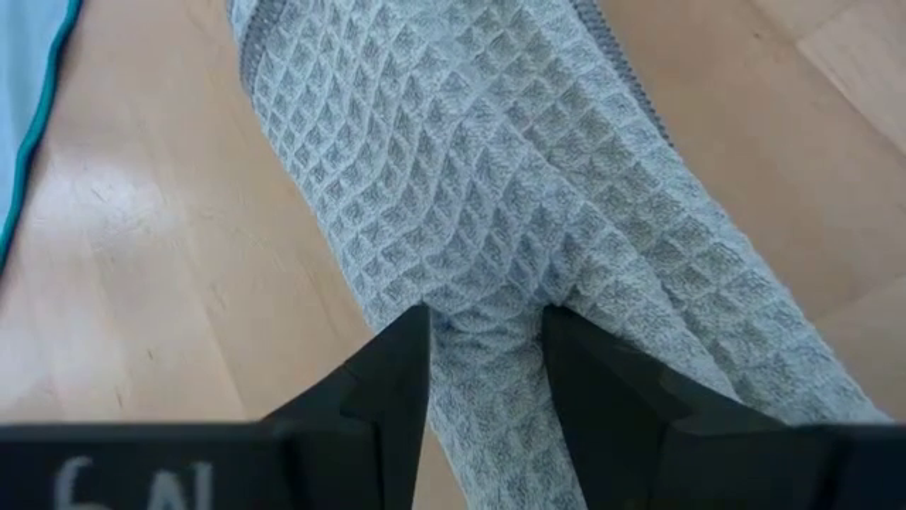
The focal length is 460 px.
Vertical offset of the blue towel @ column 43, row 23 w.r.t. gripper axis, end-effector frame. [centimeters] 8.4 centimetres up
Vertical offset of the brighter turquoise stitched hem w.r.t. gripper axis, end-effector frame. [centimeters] 5.4 centimetres up
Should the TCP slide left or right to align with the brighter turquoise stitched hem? left
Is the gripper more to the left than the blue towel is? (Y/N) N
